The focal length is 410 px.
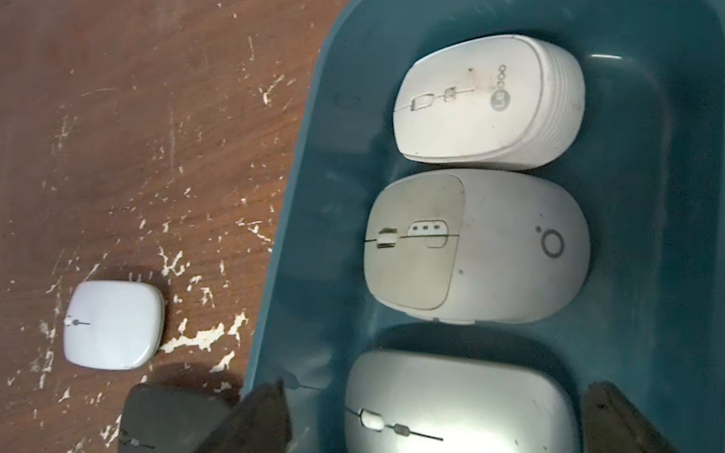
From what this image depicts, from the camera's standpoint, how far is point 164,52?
1.275ft

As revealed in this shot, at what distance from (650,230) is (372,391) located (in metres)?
0.140

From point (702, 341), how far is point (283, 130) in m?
0.255

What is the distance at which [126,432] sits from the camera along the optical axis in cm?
30.4

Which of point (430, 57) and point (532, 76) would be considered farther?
point (430, 57)

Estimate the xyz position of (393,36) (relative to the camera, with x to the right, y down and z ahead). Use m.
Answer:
(0.016, -0.089, 0.200)

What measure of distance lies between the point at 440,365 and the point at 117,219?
0.320 m

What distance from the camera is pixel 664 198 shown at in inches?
6.13

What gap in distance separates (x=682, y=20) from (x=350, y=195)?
0.514 feet

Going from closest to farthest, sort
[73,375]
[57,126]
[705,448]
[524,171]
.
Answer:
[705,448], [524,171], [73,375], [57,126]

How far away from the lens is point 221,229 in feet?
1.033

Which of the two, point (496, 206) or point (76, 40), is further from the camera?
point (76, 40)

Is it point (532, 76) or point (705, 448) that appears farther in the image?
point (532, 76)

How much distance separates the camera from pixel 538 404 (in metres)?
0.162

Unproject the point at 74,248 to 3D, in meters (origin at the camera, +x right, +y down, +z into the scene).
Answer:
(-0.251, 0.015, 0.422)

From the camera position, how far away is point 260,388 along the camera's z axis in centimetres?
9.5

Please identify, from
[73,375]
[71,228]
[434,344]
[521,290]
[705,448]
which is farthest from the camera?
[71,228]

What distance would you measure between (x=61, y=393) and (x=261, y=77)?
0.292 metres

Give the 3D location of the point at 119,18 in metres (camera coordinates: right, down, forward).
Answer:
(-0.240, -0.198, 0.442)

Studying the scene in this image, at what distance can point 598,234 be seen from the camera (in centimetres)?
17.0

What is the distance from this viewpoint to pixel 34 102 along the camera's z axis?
1.707ft

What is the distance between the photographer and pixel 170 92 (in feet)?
1.226

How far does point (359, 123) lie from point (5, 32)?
633mm
